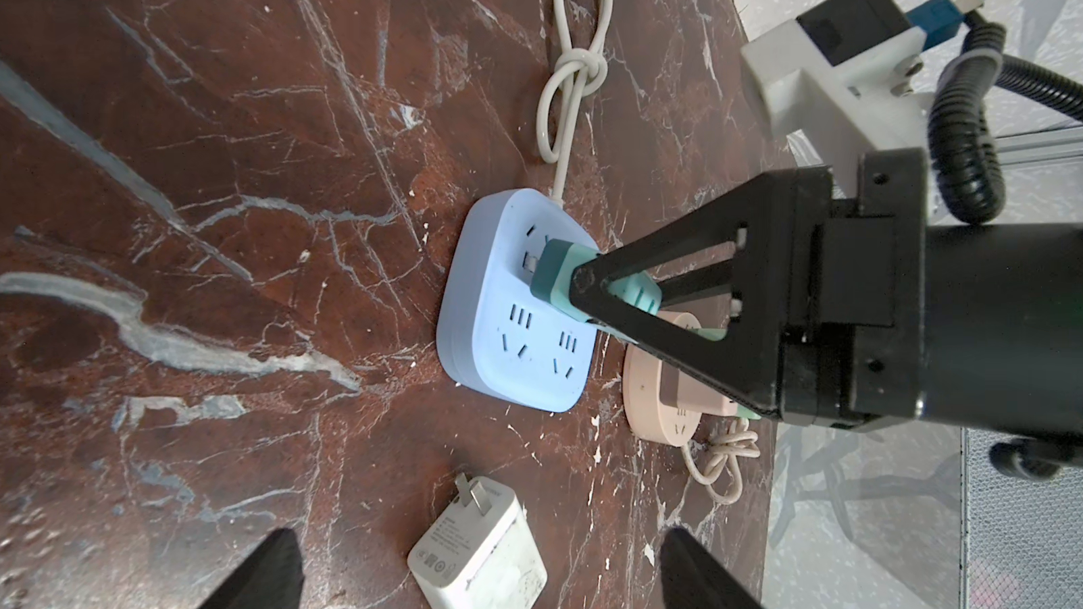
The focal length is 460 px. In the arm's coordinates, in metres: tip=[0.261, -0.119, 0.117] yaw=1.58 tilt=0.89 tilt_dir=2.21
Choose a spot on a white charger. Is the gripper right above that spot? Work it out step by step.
White charger: at (476, 566)
Spot straight below the gripper: (272, 445)
Error right in the picture ≈ 0.076 m
Error up in the picture ≈ -0.060 m
Picture right, in the arm's axes = (cos(yaw), sin(yaw)) = (cos(1.58), sin(1.58)) = (-0.009, 1.000)
Picture up, in the arm's axes = (-sin(yaw), cos(yaw)) = (-1.000, -0.009)
Move = error right × picture right + error up × picture up = 0.076 × (-0.009, 1.000) + (-0.060) × (-1.000, -0.009) = (0.059, 0.077) m
Goal = tip + move = (0.261, -0.119) + (0.059, 0.077) = (0.320, -0.042) m
Length of the move = √(0.059² + 0.077²) = 0.097 m
Lined up (within 0.02 m)? 0.097 ≥ 0.02, so no
